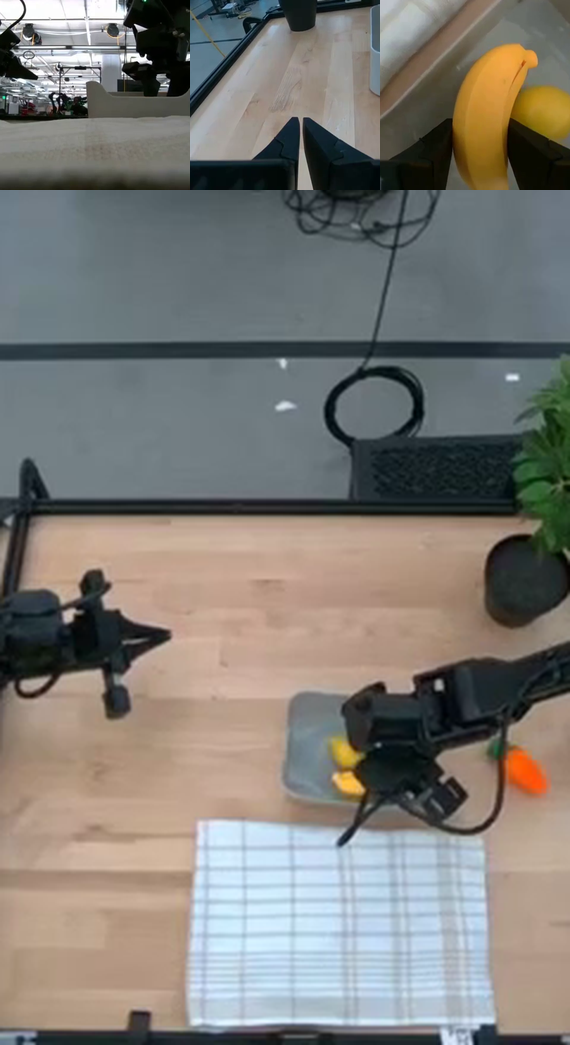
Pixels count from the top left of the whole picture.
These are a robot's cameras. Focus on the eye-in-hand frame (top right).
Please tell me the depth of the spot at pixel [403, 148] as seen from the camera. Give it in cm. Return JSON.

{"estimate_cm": 12.1}

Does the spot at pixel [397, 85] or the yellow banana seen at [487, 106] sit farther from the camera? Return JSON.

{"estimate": "spot at pixel [397, 85]"}

